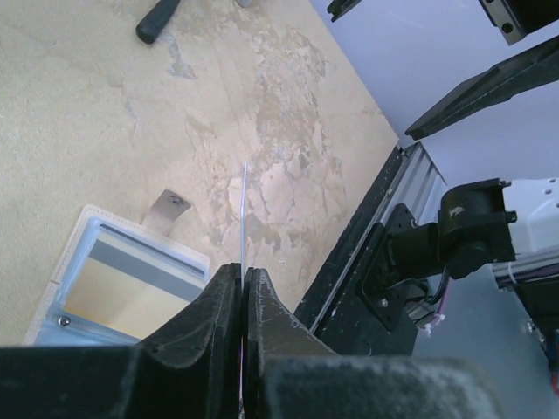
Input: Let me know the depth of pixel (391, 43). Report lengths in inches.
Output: I'd estimate 25.0 inches.
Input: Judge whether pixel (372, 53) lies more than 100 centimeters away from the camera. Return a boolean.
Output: false
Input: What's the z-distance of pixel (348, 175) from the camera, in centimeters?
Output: It's roughly 51.0 centimeters from the lens.
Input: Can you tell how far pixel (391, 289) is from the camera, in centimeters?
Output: Approximately 45.8 centimeters.
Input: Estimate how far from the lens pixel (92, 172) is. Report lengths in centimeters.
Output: I'd estimate 26.7 centimeters.
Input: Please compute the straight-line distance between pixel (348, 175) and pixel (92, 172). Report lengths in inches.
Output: The distance is about 13.1 inches.
